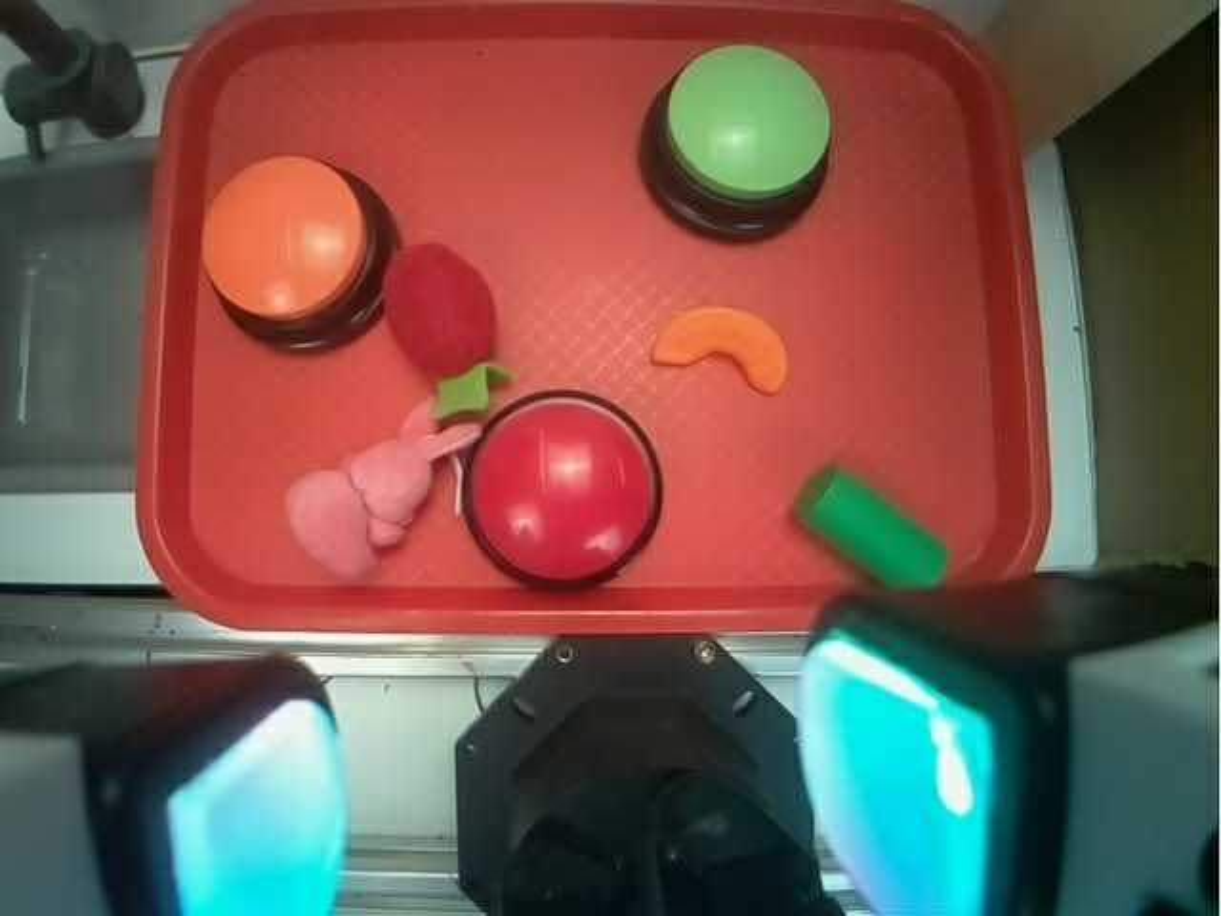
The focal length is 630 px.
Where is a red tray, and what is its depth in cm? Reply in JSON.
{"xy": [489, 115], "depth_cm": 29.0}
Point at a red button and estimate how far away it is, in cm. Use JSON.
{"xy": [565, 478], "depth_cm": 24.3}
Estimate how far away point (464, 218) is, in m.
0.288
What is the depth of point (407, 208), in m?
0.288
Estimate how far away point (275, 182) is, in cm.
25.5
